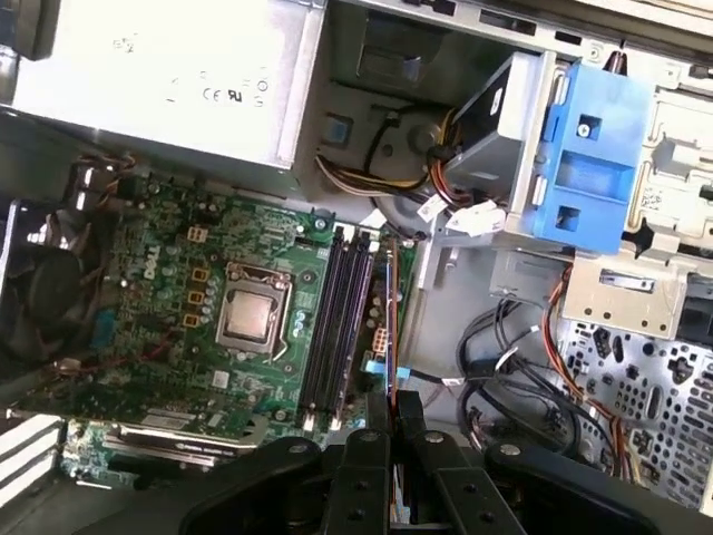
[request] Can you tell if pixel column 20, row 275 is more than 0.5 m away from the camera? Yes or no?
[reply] No.
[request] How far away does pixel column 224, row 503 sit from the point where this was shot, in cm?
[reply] Roughly 8.6 cm from the viewpoint.
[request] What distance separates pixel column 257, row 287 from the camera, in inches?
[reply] Estimated at 13.6 in.
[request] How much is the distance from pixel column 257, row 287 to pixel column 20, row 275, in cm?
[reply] Approximately 15.8 cm.
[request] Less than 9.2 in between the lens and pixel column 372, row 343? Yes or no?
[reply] No.
